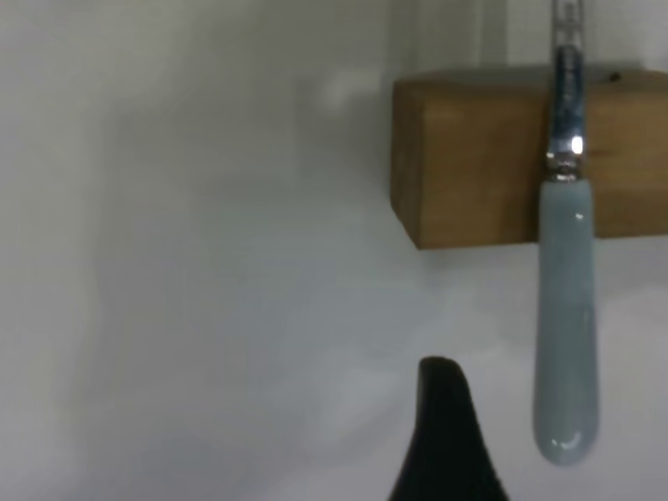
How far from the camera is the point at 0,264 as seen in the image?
18.8cm

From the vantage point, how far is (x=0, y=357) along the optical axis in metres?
0.198
